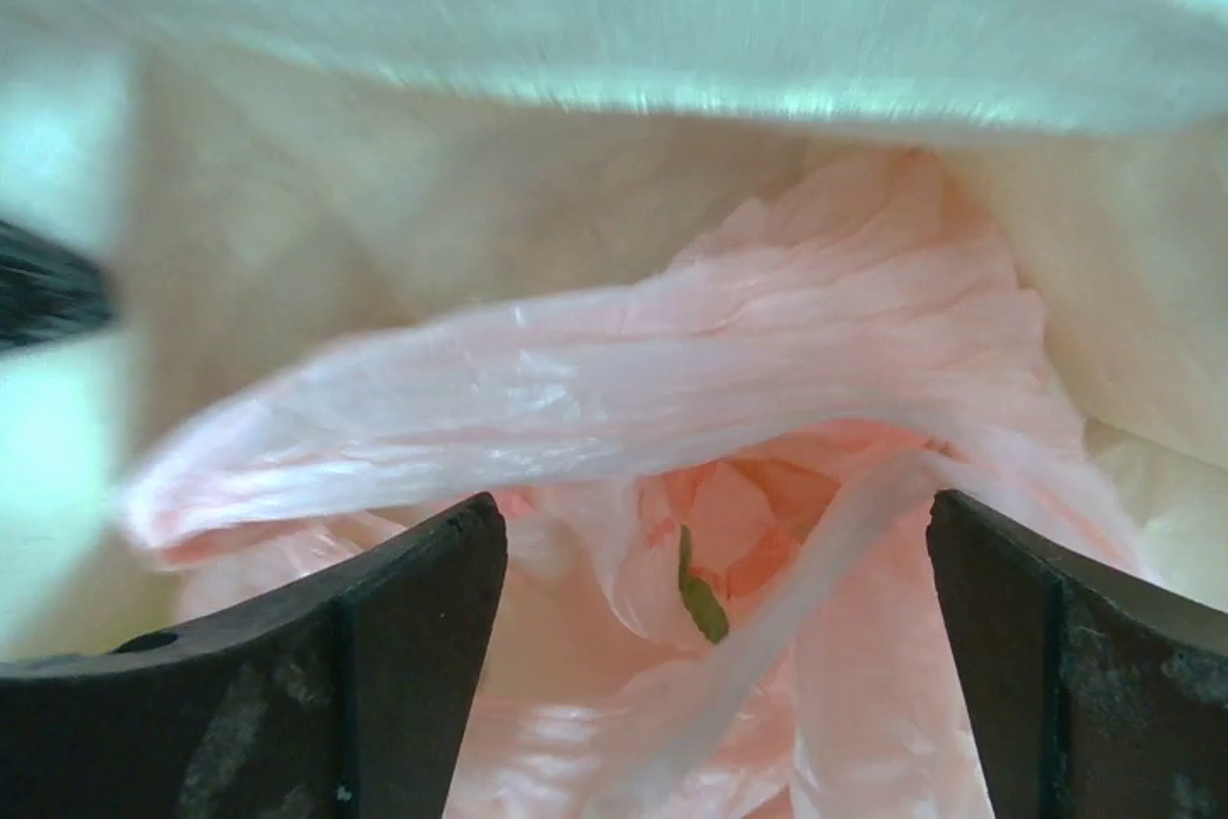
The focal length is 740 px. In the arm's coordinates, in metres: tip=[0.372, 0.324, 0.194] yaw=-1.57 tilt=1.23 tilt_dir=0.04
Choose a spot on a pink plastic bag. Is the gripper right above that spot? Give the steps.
Pink plastic bag: pixel (715, 422)
Where the gripper would land: (737, 548)
Error right in the image ~ -0.002 m
Error up in the image ~ 0.023 m
Image right, in the arm's axes = (cos(yaw), sin(yaw)) = (cos(-1.57), sin(-1.57)) = (0.001, -1.000)
Image up, in the arm's axes = (-sin(yaw), cos(yaw)) = (1.000, 0.001)
Move = error right * image right + error up * image up = -0.002 * (0.001, -1.000) + 0.023 * (1.000, 0.001) = (0.023, 0.002) m
New position = tip + move = (0.372, 0.324) + (0.023, 0.002) = (0.395, 0.326) m
Distance to move = sqrt(0.023**2 + 0.002**2) = 0.023 m
Lined up (within 0.02 m)? 0.023 >= 0.02, so no
